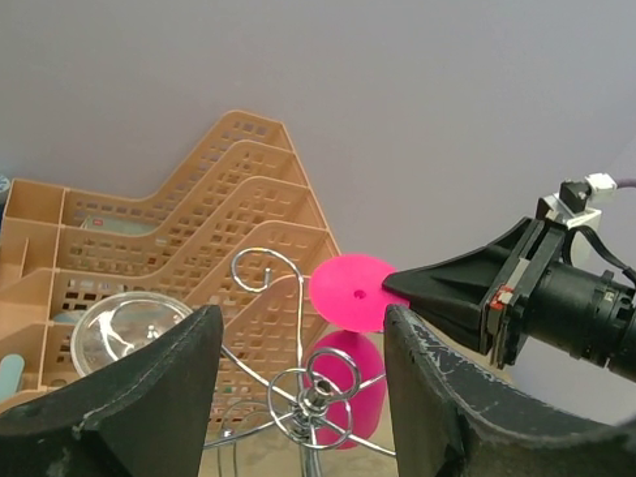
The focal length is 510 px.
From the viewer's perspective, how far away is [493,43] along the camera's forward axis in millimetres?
732

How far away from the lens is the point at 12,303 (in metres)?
0.60

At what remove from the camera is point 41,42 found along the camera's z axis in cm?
60.7

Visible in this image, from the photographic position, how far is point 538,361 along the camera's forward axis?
0.98 meters

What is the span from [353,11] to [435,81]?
0.17 m

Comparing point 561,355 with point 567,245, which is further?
point 561,355

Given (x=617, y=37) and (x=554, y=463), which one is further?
(x=617, y=37)

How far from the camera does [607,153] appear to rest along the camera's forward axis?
920mm

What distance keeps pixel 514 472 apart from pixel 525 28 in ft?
2.65

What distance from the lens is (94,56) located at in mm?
630

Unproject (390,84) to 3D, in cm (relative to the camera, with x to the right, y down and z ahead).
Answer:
(10.7, -22.7, 74.0)

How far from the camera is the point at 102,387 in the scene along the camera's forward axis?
85 mm

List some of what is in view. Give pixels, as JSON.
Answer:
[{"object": "pink glass", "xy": [351, 292]}]

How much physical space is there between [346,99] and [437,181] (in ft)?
0.79

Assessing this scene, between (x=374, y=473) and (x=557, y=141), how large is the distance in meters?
0.63

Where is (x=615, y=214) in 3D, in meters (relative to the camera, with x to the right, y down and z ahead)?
(0.547, -0.044, 0.909)

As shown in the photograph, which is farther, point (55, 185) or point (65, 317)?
point (55, 185)

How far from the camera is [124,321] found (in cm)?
26.9
